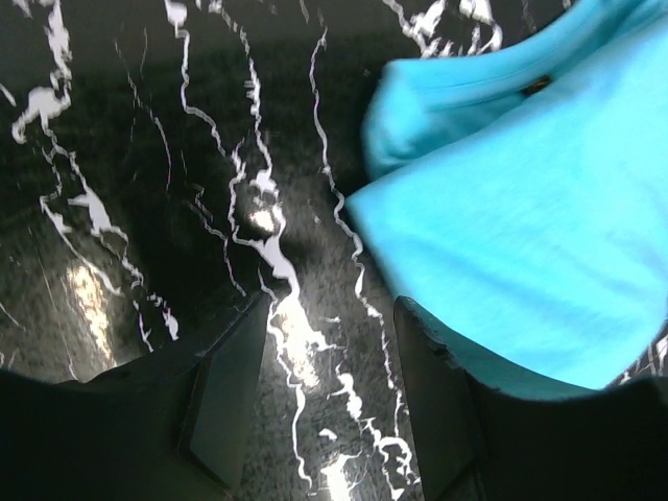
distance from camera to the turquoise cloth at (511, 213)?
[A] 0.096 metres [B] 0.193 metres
[B] 0.193 metres
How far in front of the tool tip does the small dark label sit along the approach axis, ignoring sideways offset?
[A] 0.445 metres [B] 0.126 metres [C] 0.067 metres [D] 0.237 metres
[B] 0.126 metres
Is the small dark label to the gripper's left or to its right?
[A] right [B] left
[A] right
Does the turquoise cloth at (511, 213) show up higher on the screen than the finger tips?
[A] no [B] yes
[B] yes
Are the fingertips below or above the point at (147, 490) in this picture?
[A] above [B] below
[A] above
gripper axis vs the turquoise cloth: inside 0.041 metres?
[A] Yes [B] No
[B] No
